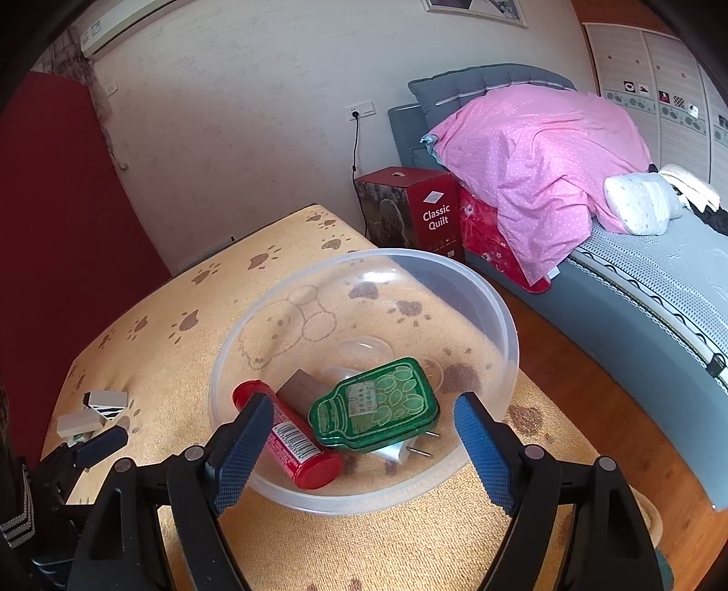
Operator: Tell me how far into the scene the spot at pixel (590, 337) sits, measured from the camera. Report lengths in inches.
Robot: Maybe 30.7 in.
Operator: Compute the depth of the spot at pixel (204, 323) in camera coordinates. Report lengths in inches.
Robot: That's 12.7 in.
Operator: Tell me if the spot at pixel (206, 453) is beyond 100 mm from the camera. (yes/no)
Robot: no
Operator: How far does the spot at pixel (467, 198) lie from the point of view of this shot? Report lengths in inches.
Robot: The spot at pixel (467, 198) sits about 47.4 in away.
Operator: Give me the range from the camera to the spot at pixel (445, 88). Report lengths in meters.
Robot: 1.109 m or so.
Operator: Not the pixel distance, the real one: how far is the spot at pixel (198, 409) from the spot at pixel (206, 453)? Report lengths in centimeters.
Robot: It comes to 18.5 cm.
